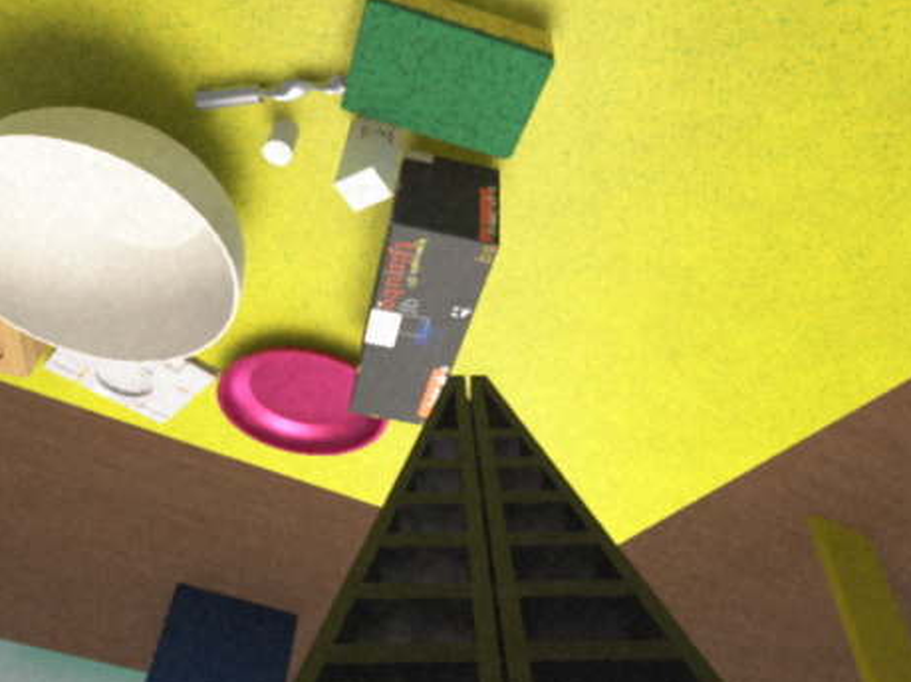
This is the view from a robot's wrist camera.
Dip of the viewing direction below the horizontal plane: 41°
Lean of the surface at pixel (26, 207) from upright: 44°
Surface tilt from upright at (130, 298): 33°
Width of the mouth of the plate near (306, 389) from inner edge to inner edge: 0.128 m
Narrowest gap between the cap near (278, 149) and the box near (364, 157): 0.031 m
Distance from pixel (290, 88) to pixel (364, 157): 0.060 m
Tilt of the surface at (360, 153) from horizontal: 90°
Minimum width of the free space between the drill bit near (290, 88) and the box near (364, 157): 0.019 m
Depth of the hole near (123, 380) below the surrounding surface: 0.006 m
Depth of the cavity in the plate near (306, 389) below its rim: 0.016 m
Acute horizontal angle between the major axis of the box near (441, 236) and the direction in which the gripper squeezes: 77°
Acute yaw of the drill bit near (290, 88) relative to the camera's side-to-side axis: 8°
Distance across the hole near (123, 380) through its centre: 0.046 m
